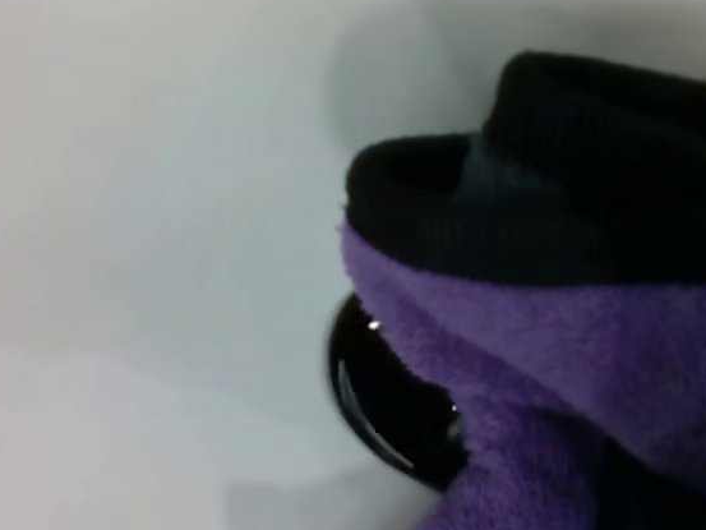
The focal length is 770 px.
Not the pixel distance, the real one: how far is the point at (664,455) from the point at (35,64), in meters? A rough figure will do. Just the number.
0.12
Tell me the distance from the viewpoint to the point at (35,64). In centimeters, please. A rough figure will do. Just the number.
14
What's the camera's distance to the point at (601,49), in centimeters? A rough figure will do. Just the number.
13
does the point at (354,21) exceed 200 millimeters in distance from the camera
No
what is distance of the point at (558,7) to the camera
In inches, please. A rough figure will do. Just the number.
5
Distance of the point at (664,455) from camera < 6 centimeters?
No
